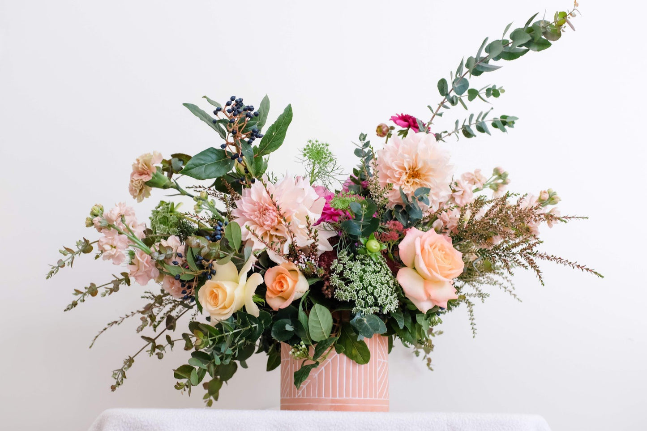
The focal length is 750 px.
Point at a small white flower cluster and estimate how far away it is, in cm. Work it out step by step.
Location: (364, 283)
Edges: (332, 262), (397, 305)
Apparent size = √((397 − 332)² + (305 − 262)²) = 78 px
Physical size ≈ 9.1 cm
Distance = focal length × physical size / apparent size = 750 × 9.1 / 78 = 87.5 cm
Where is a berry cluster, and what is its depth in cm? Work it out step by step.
Location: (238, 129)
Edges: (235, 96), (243, 182)
Apparent size = √((243 − 235)² + (182 − 96)²) = 86 px
Physical size ≈ 10.6 cm
Distance = focal length × physical size / apparent size = 750 × 10.6 / 86 = 92.4 cm
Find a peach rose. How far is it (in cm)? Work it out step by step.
Location: (429, 268)
Edges: (424, 232), (433, 306)
Apparent size = √((433 − 424)² + (306 − 232)²) = 75 px
Physical size ≈ 8.8 cm
Distance = focal length × physical size / apparent size = 750 × 8.8 / 75 = 88.0 cm
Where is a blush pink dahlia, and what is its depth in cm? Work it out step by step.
Location: (278, 207)
Edges: (234, 209), (334, 232)
Apparent size = √((334 − 234)² + (232 − 209)²) = 103 px
Physical size ≈ 12.2 cm
Distance = focal length × physical size / apparent size = 750 × 12.2 / 103 = 88.8 cm
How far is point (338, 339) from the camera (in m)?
0.925
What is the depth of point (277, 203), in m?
0.892
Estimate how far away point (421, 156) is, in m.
0.933
